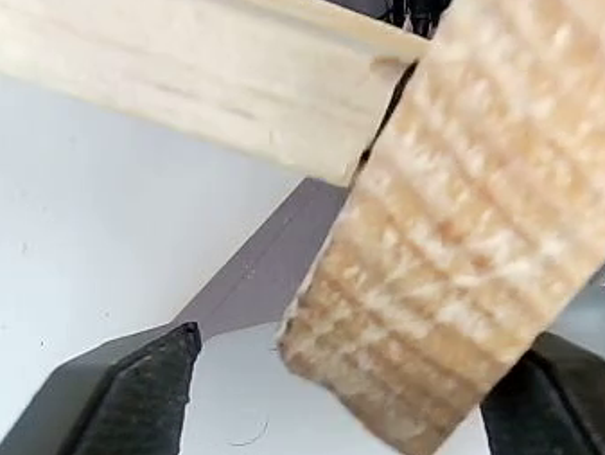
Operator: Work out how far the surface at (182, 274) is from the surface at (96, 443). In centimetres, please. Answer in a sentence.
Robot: The surface at (182, 274) and the surface at (96, 443) sit about 34.1 cm from each other.
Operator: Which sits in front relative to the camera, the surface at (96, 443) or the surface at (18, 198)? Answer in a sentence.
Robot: Looking at the surface at (96, 443) and the surface at (18, 198), what sits nearer the lens is the surface at (96, 443).
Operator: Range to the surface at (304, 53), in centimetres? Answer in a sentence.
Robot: The estimated depth of the surface at (304, 53) from the camera is 8.1 cm.
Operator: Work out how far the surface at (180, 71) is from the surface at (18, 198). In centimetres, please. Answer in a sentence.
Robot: Taking depth into account, the surface at (180, 71) and the surface at (18, 198) are 22.2 cm apart.
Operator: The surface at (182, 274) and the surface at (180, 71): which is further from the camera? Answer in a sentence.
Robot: Of the surface at (182, 274) and the surface at (180, 71), the one with the larger depth is the surface at (182, 274).
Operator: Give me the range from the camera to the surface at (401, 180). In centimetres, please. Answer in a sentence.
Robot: The distance from the camera to the surface at (401, 180) is 6.9 cm.
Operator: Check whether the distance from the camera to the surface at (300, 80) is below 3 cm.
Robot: Nope
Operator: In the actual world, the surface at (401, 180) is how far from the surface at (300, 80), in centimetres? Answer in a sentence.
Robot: Taking depth into account, the surface at (401, 180) and the surface at (300, 80) are 2.4 cm apart.
